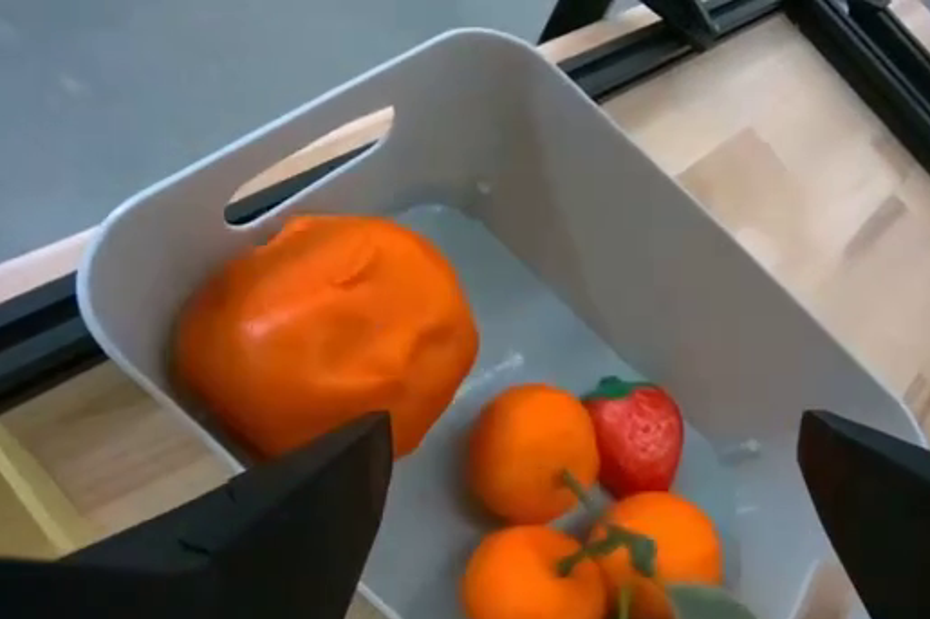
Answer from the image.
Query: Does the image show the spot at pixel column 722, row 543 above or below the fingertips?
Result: below
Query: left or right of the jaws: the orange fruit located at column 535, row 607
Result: left
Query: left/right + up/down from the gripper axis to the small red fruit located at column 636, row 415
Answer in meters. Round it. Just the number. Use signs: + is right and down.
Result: (+0.02, +0.04)
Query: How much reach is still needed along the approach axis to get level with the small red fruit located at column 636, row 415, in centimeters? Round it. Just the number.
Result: 9
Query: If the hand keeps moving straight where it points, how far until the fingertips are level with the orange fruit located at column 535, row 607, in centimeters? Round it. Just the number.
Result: 3
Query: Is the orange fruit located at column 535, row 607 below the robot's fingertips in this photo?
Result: yes
